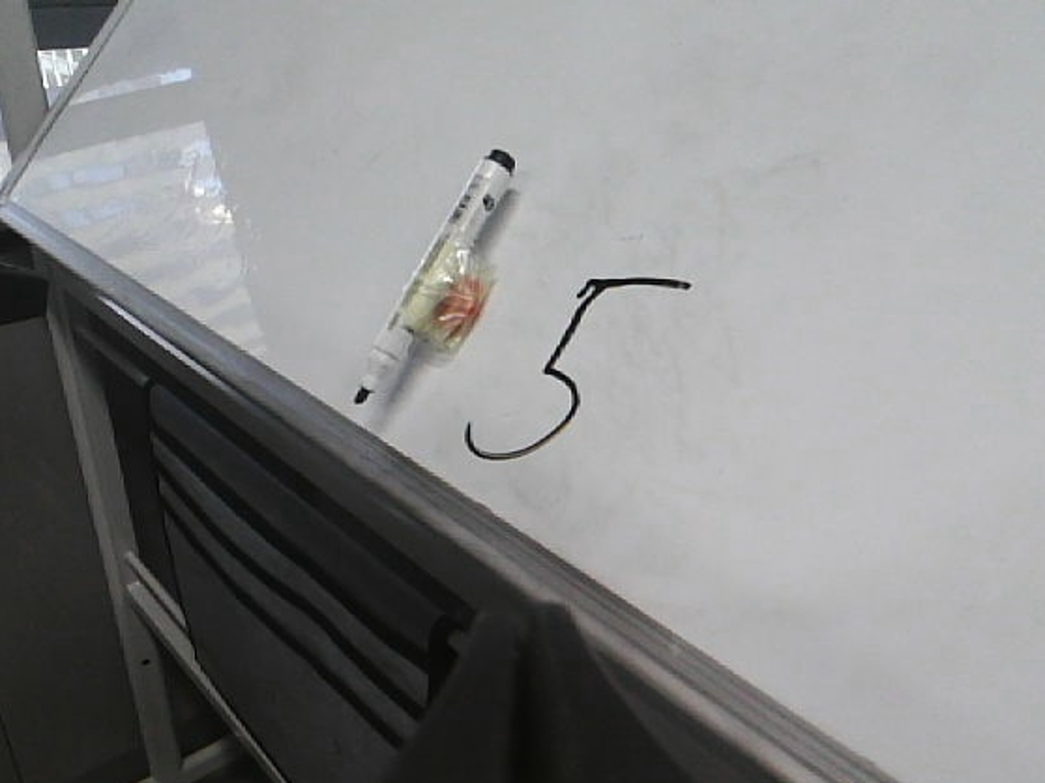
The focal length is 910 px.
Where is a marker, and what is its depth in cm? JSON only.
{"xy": [485, 188], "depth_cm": 41.1}
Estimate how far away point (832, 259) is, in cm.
32.3
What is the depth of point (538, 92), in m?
0.447
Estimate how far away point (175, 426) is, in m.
0.677
